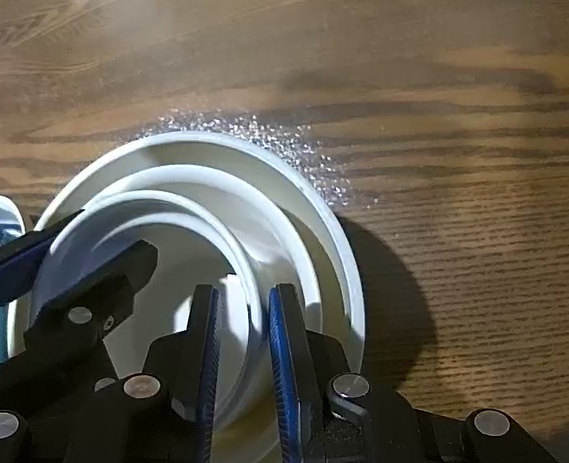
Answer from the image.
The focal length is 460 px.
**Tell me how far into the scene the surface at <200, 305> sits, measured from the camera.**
10.9 centimeters

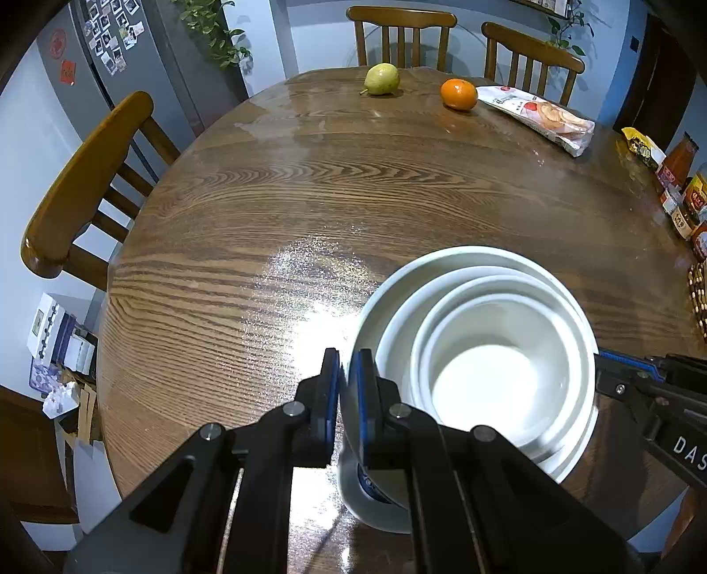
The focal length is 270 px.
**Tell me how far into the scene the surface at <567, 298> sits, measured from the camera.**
11.2 centimeters

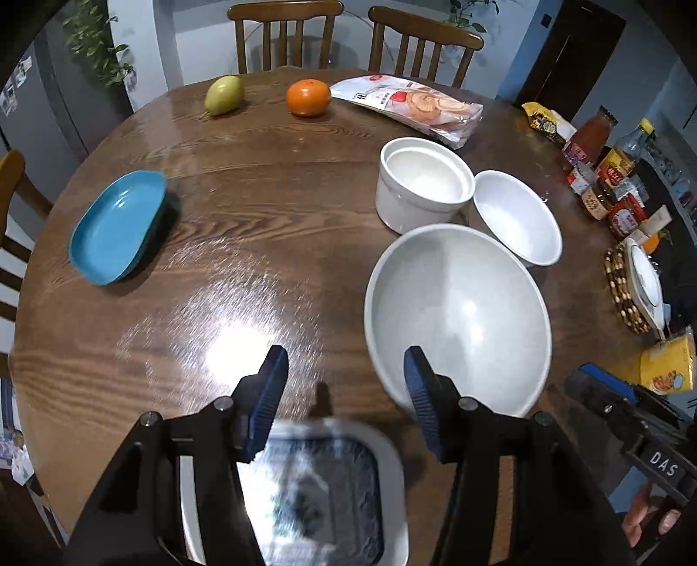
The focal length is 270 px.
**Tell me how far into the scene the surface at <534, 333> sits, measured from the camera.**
16.2 centimeters

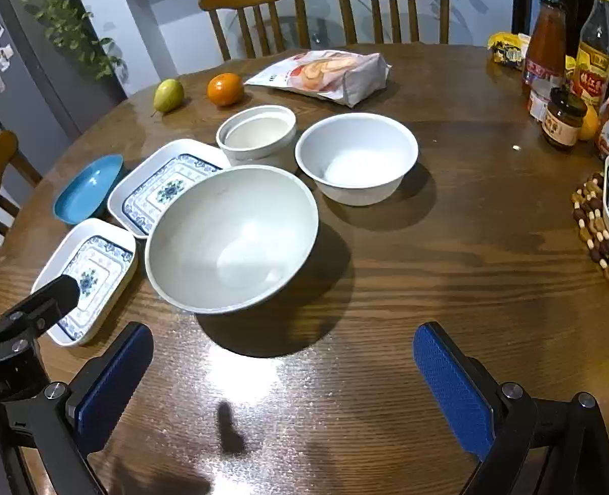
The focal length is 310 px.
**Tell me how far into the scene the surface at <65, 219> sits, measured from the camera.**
35.0 centimeters

